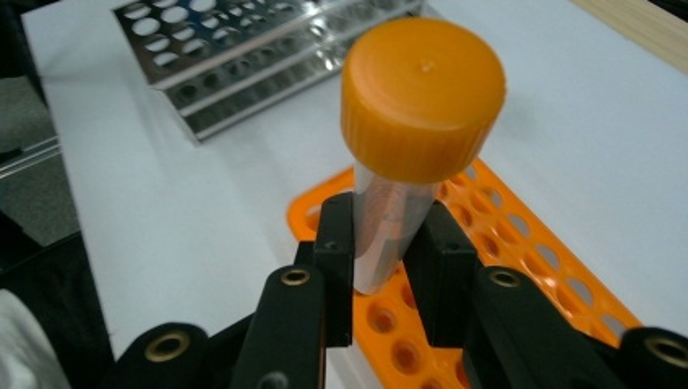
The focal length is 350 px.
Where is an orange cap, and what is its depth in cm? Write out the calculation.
Location: (424, 83)
Opposite edges: (343, 97), (502, 103)
Apparent size = sqrt((502 - 343)^2 + (103 - 97)^2) = 159 px
Actual size ≈ 2.1 cm
Distance from the camera = focal length * actual size / apparent size = 350 * 2.1 / 159 = 4.6 cm
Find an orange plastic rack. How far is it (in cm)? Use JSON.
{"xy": [516, 243], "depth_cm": 19.7}
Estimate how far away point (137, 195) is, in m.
0.285
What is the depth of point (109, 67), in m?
0.356
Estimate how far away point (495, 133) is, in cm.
29.2
